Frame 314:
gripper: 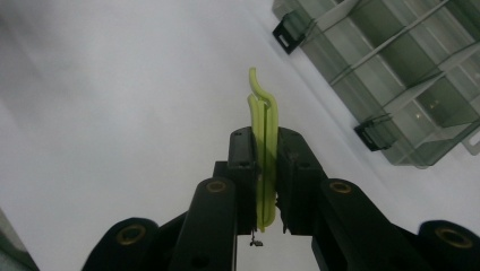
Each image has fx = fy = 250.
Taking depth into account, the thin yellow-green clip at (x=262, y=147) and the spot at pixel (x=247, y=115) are 5.6 inches apart.
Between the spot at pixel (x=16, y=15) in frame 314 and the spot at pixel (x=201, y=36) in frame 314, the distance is 6.8 inches.
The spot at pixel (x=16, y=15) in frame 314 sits 9.0 inches from the camera.
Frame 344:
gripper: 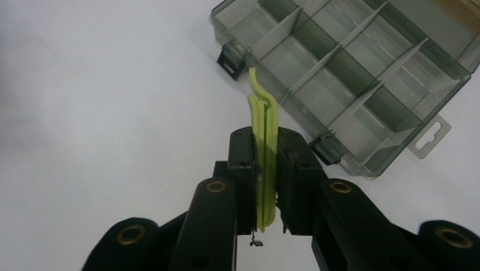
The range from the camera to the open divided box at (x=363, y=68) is 8.2 inches.
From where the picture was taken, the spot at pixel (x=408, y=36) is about 9.0 inches away.
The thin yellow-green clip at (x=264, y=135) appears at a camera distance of 3.4 inches.
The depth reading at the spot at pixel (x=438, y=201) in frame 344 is 9.0 inches.
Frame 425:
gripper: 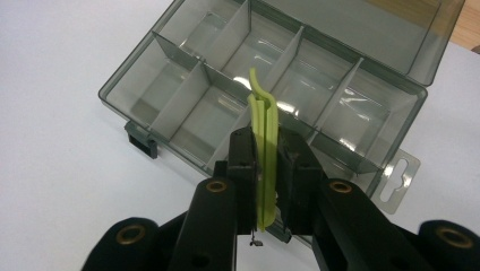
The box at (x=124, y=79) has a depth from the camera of 7.5 inches.
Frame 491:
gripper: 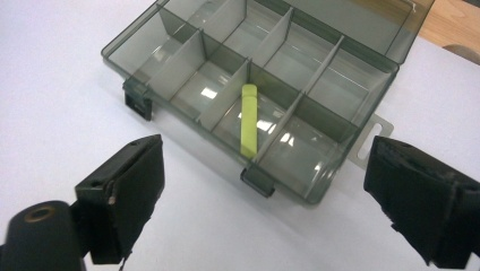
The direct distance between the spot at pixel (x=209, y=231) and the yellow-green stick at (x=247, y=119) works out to 3.7 inches.
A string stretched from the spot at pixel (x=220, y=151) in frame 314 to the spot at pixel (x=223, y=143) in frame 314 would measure 0.3 inches.
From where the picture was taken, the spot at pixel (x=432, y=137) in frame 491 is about 8.3 inches away.
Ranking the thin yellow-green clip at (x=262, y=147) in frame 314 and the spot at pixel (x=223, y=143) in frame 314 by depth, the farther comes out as the spot at pixel (x=223, y=143) in frame 314.
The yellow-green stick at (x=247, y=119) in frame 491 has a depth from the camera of 8.1 inches.
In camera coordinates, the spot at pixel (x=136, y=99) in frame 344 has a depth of 9.4 inches.
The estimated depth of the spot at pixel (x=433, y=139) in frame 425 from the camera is 7.8 inches.
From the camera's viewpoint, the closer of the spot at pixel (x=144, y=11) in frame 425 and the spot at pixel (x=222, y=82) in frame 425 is the spot at pixel (x=222, y=82) in frame 425.
